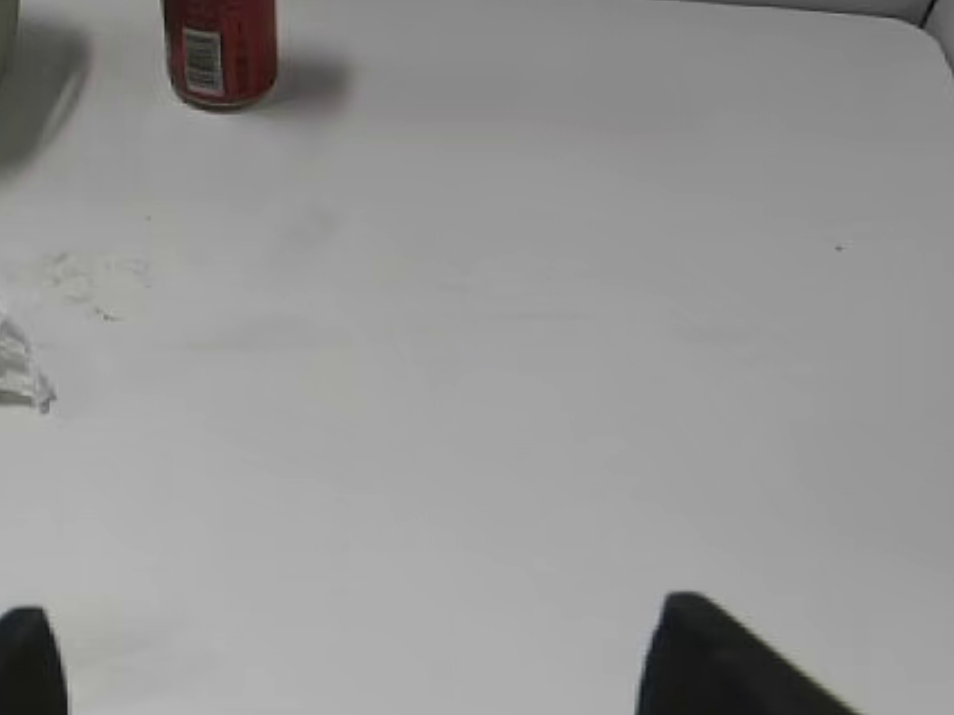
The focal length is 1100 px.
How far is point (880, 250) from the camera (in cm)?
48.7
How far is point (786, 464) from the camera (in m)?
0.406
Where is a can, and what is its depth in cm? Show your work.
Location: (219, 7)
Endpoints: (167, 38), (275, 34)
Span in the image = √((275 - 167)² + (38 - 34)²) = 108 px
True span ≈ 5.0 cm
Depth = focal length · true span / span in the image = 1100 · 5.0 / 108 = 50.9 cm
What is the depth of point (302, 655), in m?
0.349
